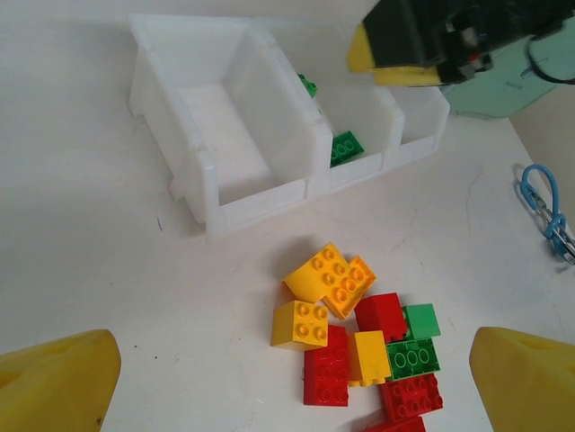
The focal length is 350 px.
### I'd like the distance from the camera to the surface at <51, 183>.
0.265 metres

### I'd like the distance from the camera to the surface at <29, 230>.
0.245 metres

### I'd like the distance from the camera to the surface at <558, 282>.
0.557 metres

### I'd like the distance from the camera to the surface at <75, 413>.
0.077 metres

### I'd like the distance from the camera to the surface at <503, 281>.
0.488 metres

### I'd like the distance from the camera to the surface at <312, 158>.
0.316 metres

### how far is the surface at <312, 158> from the surface at <558, 282> in real life
0.500 metres

